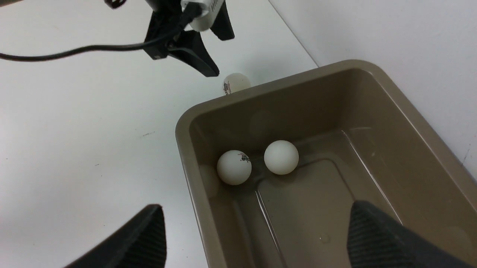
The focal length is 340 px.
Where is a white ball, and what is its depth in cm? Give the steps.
Location: (280, 157)
Opposite edges: (269, 145), (293, 169)
Span in the image = sqrt((293 - 269)**2 + (169 - 145)**2) = 34 px
Actual span ~ 3.9 cm
Distance = focal length * actual span / span in the image = 340 * 3.9 / 34 = 39.0 cm
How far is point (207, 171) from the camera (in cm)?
33.2
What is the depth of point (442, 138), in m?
0.32
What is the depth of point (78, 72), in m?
0.52
